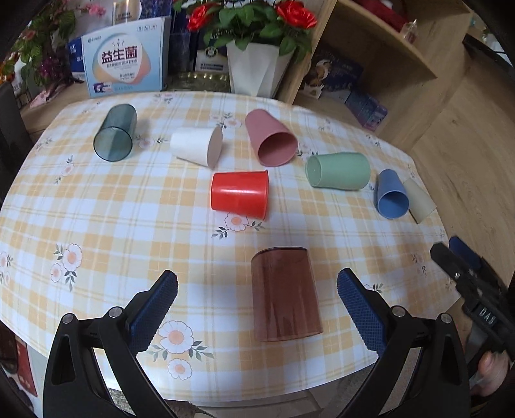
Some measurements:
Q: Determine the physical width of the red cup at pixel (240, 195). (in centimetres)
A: The red cup at pixel (240, 195): about 7 cm.
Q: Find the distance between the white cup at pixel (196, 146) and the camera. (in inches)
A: It's 10 in away.
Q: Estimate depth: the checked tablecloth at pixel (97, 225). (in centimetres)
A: About 20 cm from the camera.
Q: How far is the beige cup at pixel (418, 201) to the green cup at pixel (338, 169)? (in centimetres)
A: Just about 26 cm.
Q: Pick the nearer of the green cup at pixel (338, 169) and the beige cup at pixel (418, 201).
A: The green cup, I think.
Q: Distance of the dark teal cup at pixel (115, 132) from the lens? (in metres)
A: About 0.22 m from the camera.
